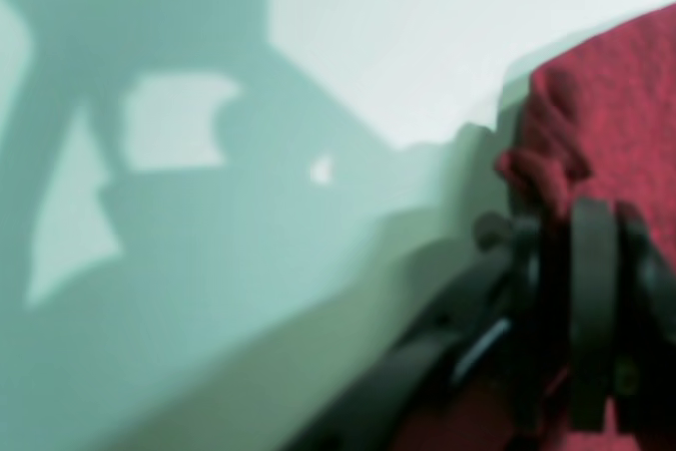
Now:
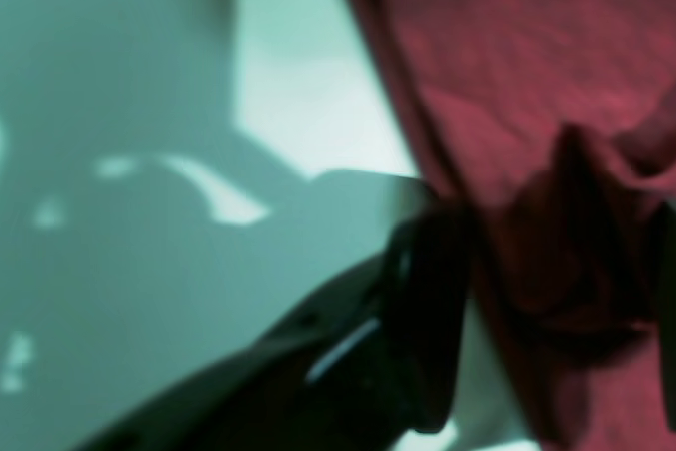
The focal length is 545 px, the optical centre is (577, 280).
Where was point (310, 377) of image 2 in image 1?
on the gripper
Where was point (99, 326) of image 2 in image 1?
out of view
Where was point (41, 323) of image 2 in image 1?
out of view
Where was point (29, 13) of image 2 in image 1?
out of view
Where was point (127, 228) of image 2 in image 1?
out of view
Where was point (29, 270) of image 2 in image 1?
out of view
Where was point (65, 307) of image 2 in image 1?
out of view
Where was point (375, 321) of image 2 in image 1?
on the gripper
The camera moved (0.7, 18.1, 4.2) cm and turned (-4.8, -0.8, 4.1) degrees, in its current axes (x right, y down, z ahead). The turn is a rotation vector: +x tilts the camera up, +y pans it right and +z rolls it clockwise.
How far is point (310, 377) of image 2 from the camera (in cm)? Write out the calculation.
Same point in image 1: it moves with the camera, so can't triangulate
Depth by eye ~ 7.1 cm
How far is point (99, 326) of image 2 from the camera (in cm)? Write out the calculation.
Same point in image 1: out of view, so can't triangulate
Depth by eye ~ 11.7 cm
